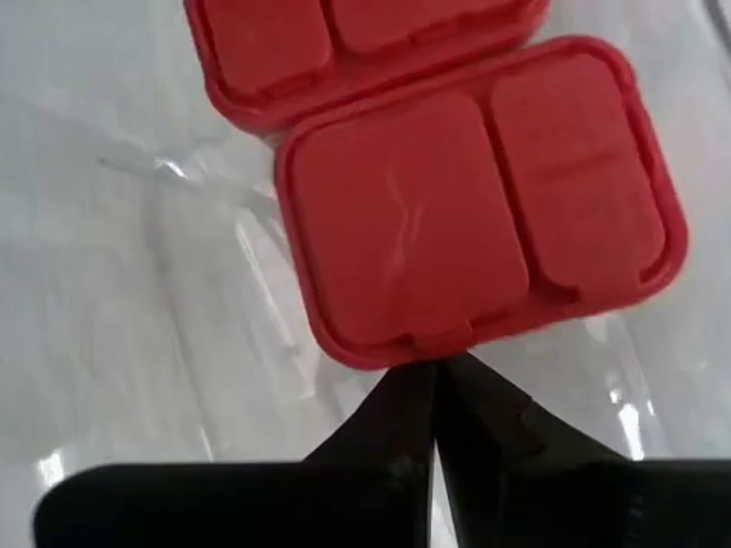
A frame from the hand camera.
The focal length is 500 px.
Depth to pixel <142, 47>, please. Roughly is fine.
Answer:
8 in
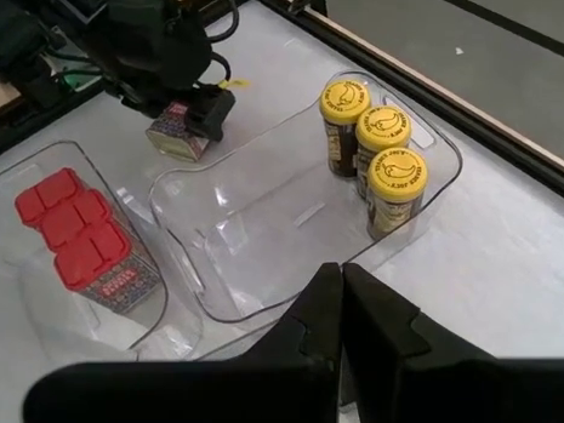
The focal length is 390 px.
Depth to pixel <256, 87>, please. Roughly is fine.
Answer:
23 in
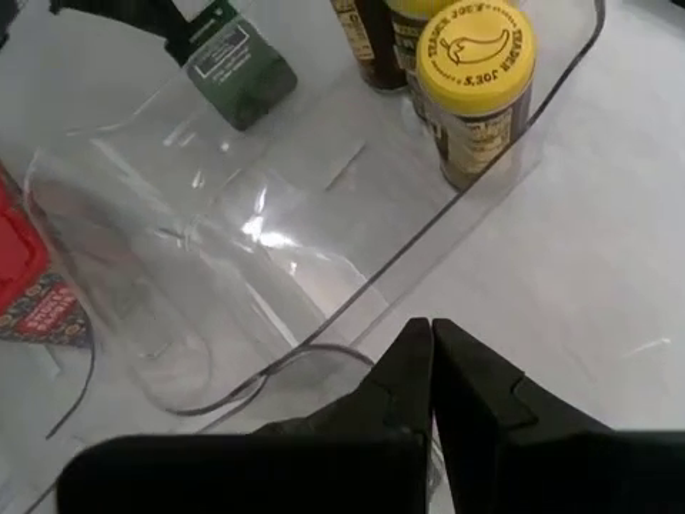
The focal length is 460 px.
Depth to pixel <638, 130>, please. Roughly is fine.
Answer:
10 in
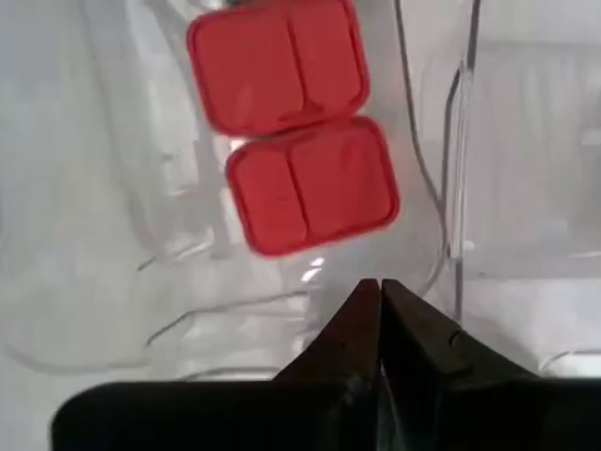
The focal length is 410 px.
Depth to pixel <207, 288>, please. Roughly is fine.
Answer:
10 in
